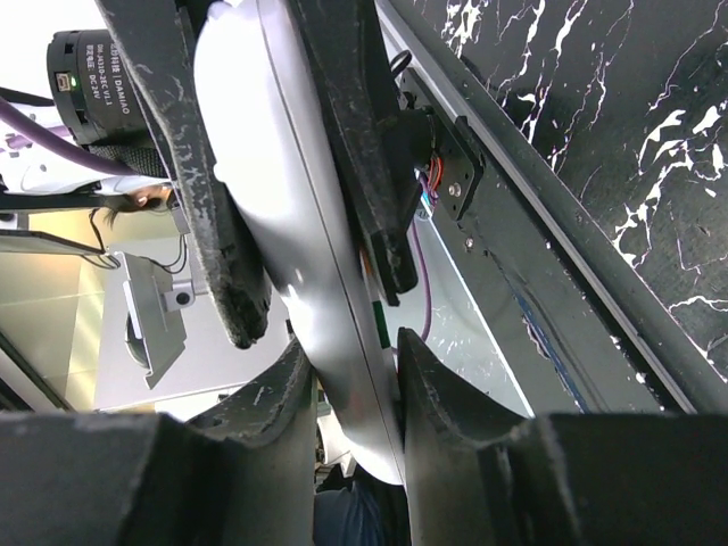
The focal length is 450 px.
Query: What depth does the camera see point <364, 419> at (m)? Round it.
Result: approximately 0.11 m
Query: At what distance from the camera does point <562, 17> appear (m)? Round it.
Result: approximately 0.30 m
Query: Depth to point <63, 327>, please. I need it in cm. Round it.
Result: approximately 337 cm
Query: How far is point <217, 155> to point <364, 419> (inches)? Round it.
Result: approximately 3 in
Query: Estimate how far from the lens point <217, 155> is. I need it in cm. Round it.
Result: approximately 7 cm
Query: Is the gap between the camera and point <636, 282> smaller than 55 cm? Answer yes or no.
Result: yes
